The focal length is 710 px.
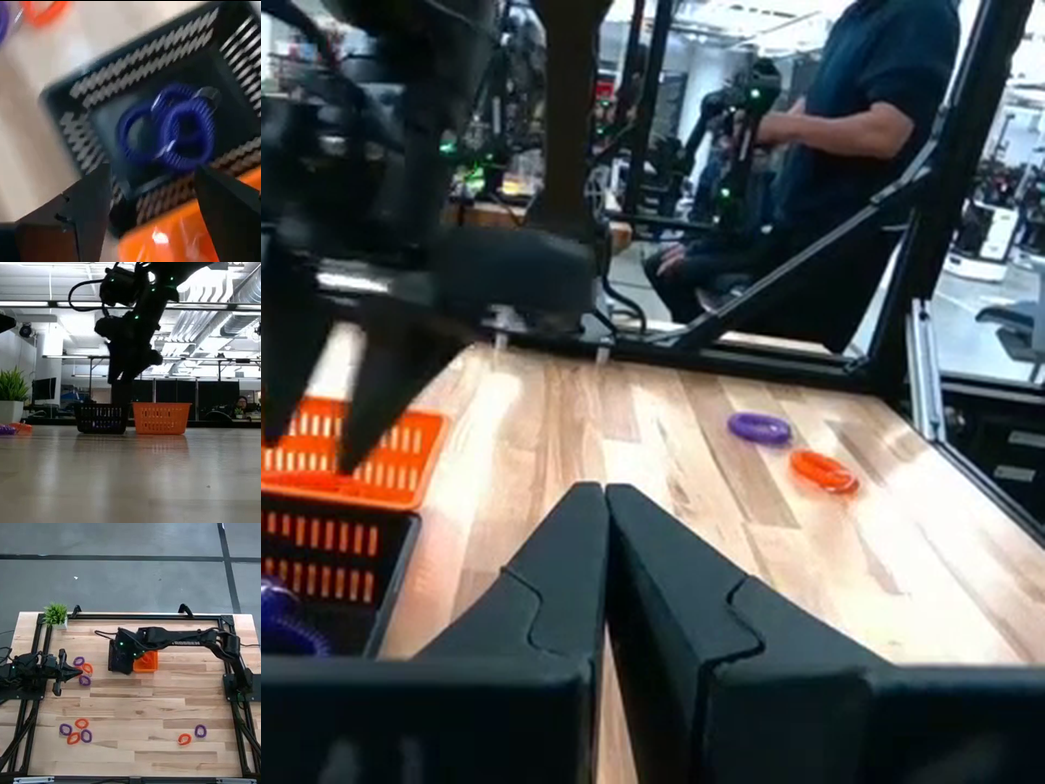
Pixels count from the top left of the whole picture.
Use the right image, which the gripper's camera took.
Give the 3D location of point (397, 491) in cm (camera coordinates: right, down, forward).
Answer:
(-16.0, 6.2, 42.4)

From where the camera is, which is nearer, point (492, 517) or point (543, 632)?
point (543, 632)

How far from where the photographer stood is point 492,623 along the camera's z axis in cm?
6.2

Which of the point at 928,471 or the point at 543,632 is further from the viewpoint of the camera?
the point at 928,471

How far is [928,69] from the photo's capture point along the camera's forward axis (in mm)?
1253

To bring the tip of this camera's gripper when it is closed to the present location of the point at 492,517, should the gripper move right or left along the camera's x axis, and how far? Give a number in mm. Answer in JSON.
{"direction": "left", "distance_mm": 96}

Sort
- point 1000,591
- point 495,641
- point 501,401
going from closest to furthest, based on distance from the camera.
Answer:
point 495,641 < point 1000,591 < point 501,401

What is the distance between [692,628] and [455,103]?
0.276 meters

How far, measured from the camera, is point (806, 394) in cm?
77.5

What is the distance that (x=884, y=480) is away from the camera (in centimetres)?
61.6

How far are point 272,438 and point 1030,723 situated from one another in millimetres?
314

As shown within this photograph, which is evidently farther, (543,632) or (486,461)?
(486,461)

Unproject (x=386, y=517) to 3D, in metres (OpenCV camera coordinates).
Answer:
(-0.128, 0.060, 0.322)

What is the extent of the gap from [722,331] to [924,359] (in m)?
0.204

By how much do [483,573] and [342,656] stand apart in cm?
9.6

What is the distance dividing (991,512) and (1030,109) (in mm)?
3521

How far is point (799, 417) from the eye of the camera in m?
0.715

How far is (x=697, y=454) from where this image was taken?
0.587 metres

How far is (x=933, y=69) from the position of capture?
1253 mm

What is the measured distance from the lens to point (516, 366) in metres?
0.691

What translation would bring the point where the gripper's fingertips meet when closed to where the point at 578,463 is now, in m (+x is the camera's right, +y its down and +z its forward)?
(-0.052, 0.033, 0.421)

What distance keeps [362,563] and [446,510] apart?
106mm

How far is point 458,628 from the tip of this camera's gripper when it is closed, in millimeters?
50

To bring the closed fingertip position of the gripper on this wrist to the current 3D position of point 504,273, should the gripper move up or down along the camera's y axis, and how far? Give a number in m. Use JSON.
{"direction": "up", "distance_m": 0.061}

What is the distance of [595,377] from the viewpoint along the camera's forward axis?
70.6 cm

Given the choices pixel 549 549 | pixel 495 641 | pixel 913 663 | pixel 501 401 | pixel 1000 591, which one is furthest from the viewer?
pixel 501 401

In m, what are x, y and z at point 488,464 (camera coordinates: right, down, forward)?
(-0.119, 0.053, 0.499)
